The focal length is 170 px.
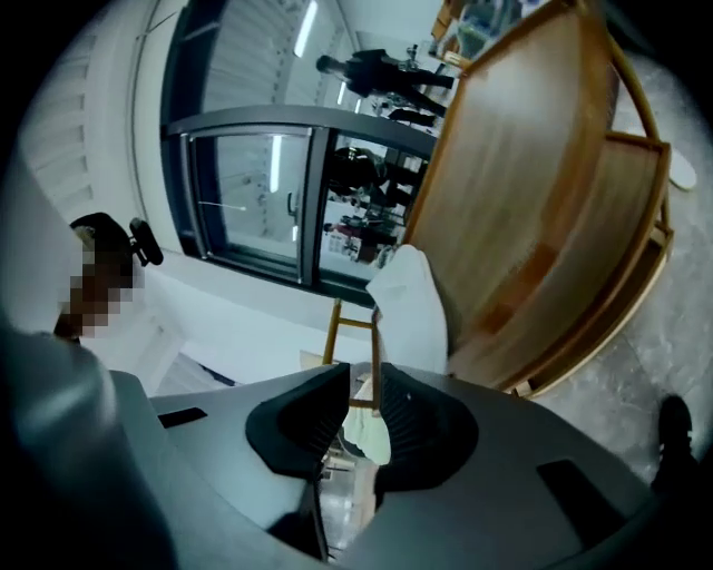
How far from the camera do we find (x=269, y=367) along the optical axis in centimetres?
141.6

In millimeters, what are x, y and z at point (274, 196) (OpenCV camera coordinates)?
(-508, -498, 842)

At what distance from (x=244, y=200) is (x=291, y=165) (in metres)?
0.410

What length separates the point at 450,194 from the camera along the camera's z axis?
0.720 feet

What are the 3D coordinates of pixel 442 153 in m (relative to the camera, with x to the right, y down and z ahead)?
(0.146, -0.238, 0.245)

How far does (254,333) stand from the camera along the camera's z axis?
101.0 centimetres

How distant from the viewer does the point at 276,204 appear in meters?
0.873

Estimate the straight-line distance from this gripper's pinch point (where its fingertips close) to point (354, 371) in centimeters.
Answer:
101.3

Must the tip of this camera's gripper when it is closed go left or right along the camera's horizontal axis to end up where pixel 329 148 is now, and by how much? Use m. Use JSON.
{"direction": "left", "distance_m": 0.137}

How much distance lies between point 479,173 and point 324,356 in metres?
0.449

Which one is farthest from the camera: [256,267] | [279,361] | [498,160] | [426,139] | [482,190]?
[279,361]

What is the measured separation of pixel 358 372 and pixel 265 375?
135.0 centimetres

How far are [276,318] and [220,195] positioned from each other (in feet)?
2.986

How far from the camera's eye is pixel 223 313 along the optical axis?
3.020 feet

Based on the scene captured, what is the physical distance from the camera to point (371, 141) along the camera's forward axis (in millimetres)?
611

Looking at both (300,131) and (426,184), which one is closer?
(426,184)

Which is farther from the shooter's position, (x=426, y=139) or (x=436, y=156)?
(x=426, y=139)

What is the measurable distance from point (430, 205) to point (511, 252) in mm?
206

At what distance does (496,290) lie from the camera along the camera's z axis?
0.418ft

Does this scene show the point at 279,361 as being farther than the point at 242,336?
Yes

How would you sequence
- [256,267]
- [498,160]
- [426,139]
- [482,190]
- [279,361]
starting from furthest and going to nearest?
[279,361] → [256,267] → [426,139] → [482,190] → [498,160]

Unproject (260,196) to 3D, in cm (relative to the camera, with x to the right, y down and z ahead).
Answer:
(-61.1, -51.4, 84.5)

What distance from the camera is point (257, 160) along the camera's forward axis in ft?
2.337

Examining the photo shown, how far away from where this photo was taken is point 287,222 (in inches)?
37.14

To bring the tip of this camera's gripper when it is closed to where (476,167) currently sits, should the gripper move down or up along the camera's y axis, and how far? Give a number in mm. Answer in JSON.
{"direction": "up", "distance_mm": 197}

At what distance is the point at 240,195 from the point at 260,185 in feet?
0.588

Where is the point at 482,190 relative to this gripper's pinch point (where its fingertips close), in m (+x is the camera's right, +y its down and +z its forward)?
(0.142, -0.156, 0.045)
